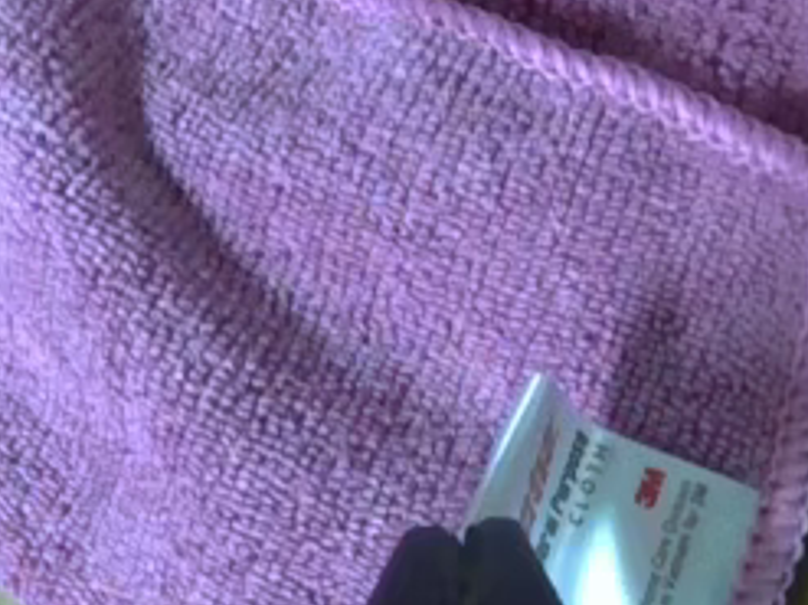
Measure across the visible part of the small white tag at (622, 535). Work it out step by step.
True span ≈ 2.8 cm
Edges: (492, 464), (730, 594)
Apparent span = √((730 - 492)² + (594 - 464)²) = 271 px
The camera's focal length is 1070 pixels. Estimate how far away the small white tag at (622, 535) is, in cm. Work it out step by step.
Depth = focal length × true span / apparent span = 1070 × 2.8 / 271 = 11.1 cm
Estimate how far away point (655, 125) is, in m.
0.116
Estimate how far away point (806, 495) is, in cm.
10.7
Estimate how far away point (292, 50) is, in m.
0.128
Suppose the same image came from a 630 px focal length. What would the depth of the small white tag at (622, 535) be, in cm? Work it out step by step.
Depth = focal length × true span / apparent span = 630 × 2.8 / 271 = 6.5 cm
